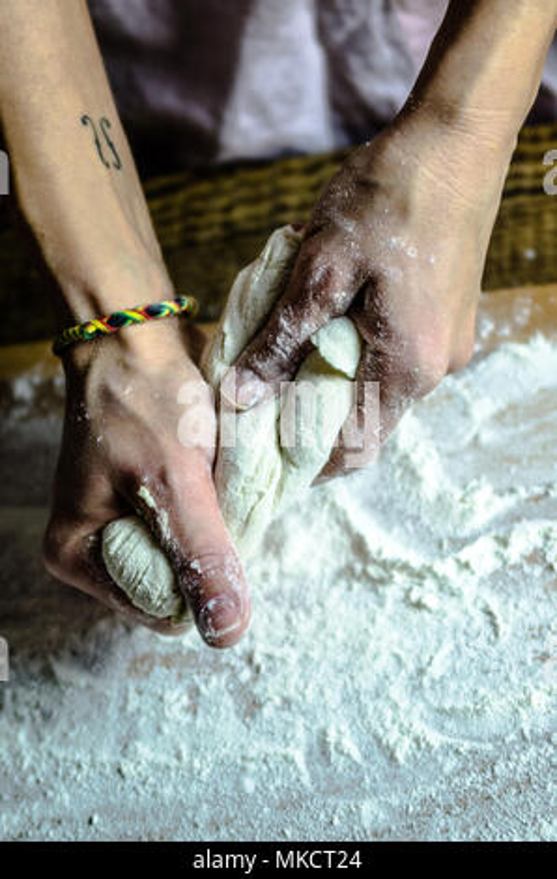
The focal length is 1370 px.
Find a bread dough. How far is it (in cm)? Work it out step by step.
Location: (257, 432)
Opposite edges: (156, 616), (298, 234)
Size in the image = sqrt((298 - 156)^2 + (616 - 234)^2) = 408 px
Real size ≈ 18.5 cm
Depth = focal length * real size / size in the image = 1370 * 18.5 / 408 = 62.1 cm
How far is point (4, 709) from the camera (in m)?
0.685
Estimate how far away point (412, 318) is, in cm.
59.0
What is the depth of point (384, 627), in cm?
65.6
